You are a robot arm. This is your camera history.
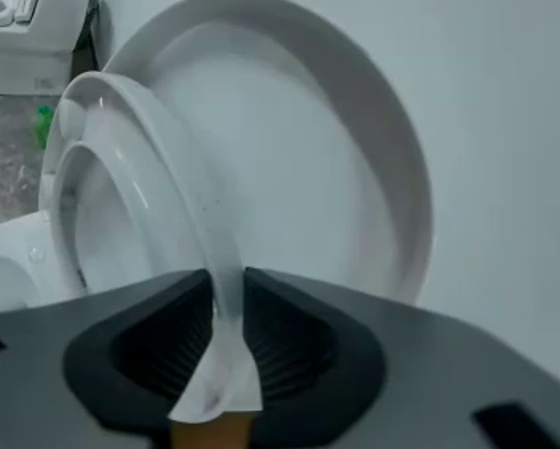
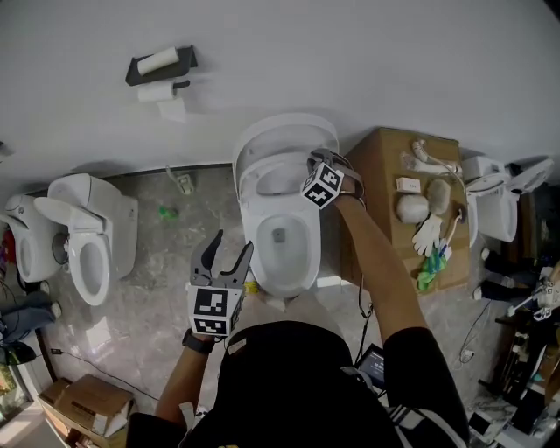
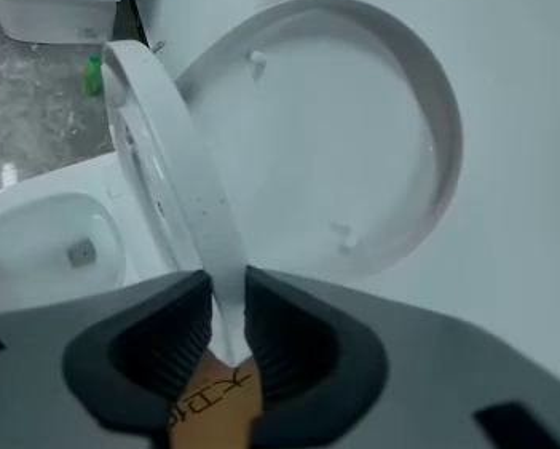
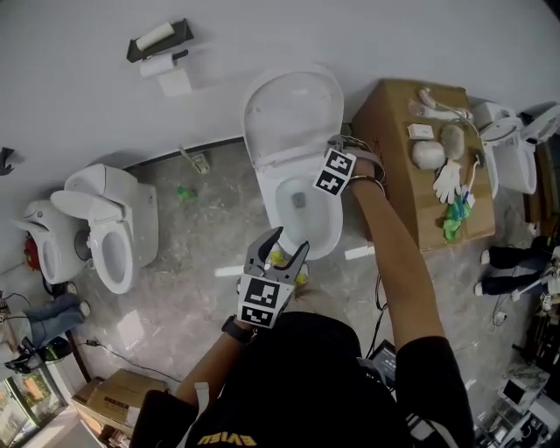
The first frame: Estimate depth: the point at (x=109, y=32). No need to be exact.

about 657 mm

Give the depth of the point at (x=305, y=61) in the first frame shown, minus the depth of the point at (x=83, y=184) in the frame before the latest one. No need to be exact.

-277 mm

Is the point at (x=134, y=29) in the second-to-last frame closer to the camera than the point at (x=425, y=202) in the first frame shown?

no

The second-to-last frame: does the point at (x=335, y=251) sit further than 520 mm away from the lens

no

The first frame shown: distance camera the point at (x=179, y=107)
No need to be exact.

about 183 mm

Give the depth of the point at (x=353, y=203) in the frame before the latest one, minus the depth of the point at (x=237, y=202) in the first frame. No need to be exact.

96 mm

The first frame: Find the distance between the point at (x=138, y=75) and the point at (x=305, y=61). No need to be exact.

about 170 mm

